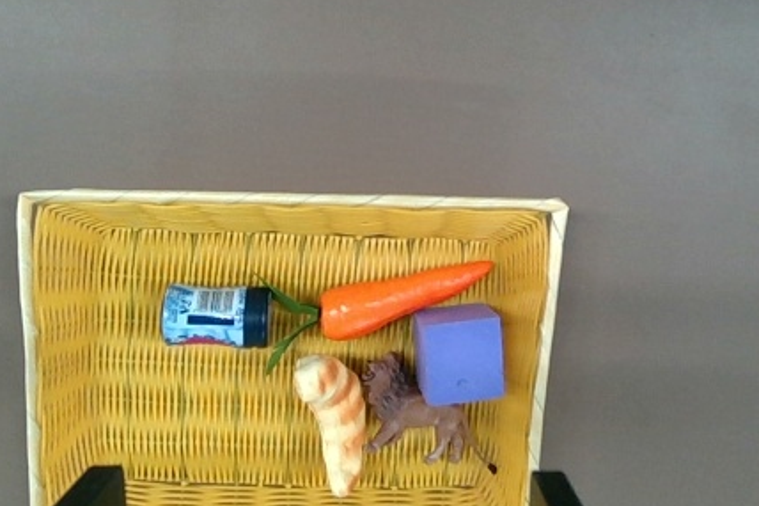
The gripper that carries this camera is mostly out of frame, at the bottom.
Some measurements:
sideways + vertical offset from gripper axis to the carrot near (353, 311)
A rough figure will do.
Left by 0.01 meters, then down by 0.04 meters
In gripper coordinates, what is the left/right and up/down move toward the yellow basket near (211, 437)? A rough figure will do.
Left by 0.13 meters, then down by 0.15 meters
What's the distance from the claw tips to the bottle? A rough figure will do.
Approximately 0.36 meters
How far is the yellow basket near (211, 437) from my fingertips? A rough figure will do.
Approximately 0.44 meters
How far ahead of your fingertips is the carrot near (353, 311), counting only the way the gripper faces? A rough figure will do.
Approximately 0.36 meters
